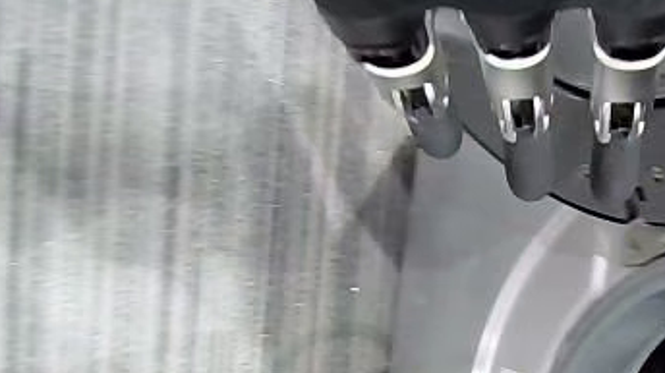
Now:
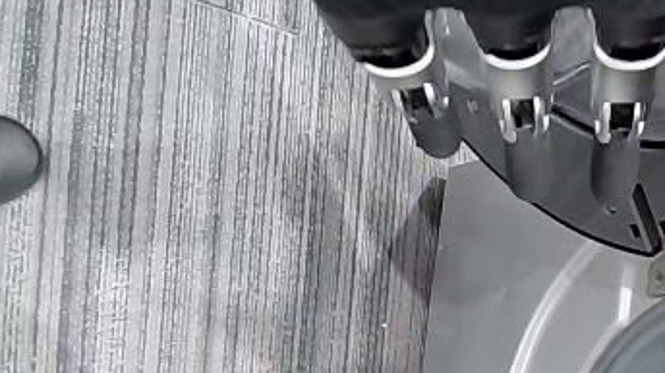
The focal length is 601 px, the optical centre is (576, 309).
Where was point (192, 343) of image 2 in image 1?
[150, 300]
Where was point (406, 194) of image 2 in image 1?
[378, 152]
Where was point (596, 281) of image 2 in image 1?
[570, 249]
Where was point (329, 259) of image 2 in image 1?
[296, 218]
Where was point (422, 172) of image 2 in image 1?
[394, 130]
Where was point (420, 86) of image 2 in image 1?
on the gripper
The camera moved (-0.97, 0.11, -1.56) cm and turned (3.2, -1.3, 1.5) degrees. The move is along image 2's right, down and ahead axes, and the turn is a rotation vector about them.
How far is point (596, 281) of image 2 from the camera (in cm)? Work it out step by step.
In image 1: (570, 249)
Lens distortion: small
Corrected for the turn = (570, 249) rotated by (-3.2, 1.3, -1.5) degrees = (583, 283)
Parallax in x = 583 - 596 = -13 px
Pixels from centre = 583 - 576 = 7 px
Depth = (focal length × move right - pixels from centre × move ahead) / parallax = (601 × (-0.97) - 7 × (-1.56)) / (-13) = (-582.97 - (-10.92)) / (-13) = -572.05 / (-13) = 44.0 cm
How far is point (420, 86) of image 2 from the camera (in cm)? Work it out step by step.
In image 1: it moves with the camera, so can't triangulate
Depth ≈ 12.7 cm
